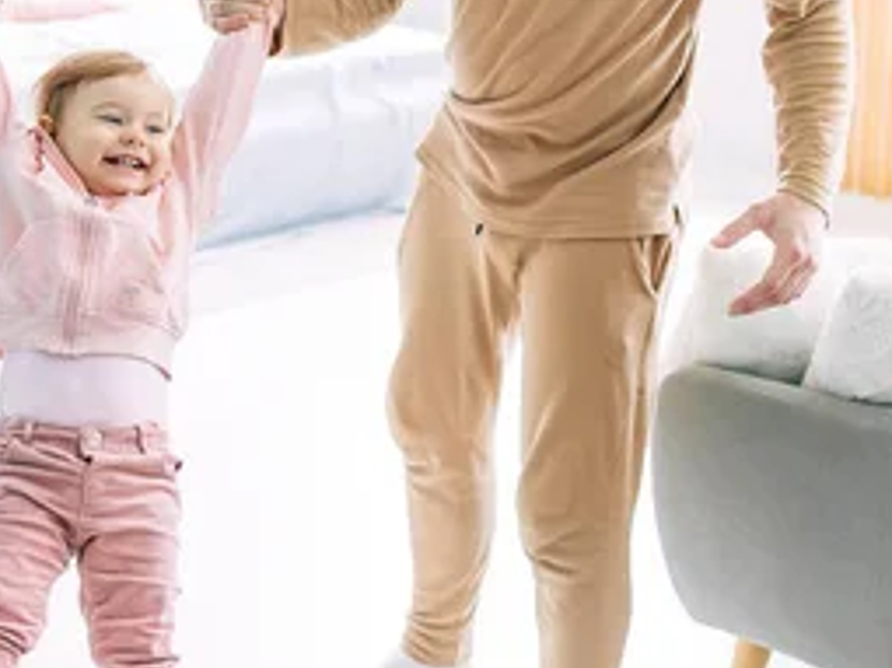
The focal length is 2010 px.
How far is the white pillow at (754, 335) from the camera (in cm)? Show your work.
Endpoints: (761, 238), (717, 368)
Real span ≈ 16.6 cm
Span in pixels = √((761 − 717)² + (368 − 238)²) = 137 px
Distance = focal length × real span ÷ span in pixels = 2010 × 16.6 ÷ 137 = 243.5 cm
